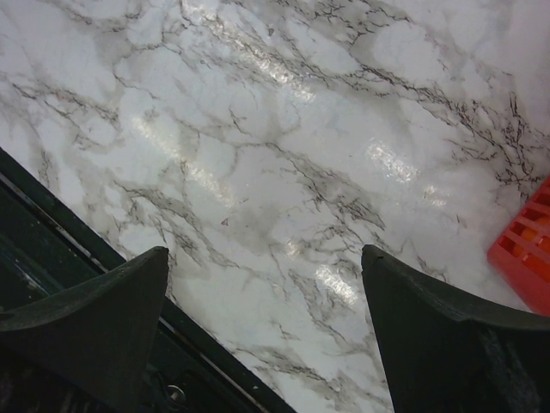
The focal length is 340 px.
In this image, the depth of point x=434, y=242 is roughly 30.9 cm.
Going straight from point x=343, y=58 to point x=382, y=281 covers 24.1 cm.
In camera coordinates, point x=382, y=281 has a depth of 11.8 cm.
